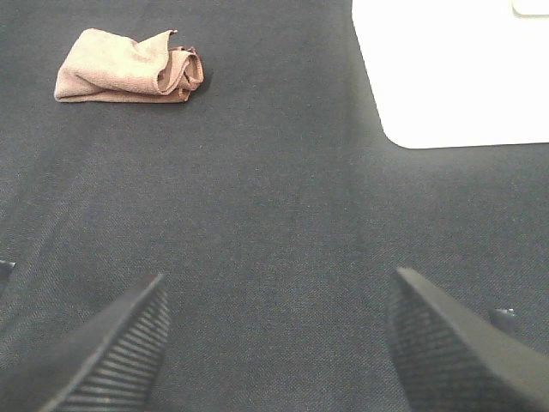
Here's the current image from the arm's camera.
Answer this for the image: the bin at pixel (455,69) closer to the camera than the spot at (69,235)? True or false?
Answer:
false
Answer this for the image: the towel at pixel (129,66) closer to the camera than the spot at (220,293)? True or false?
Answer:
false
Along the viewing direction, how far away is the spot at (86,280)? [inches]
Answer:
~15.5 inches
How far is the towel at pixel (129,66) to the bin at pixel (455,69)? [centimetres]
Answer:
~38.0 centimetres
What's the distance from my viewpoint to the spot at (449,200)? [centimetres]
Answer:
~43.9 centimetres
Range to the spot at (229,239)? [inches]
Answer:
~16.4 inches
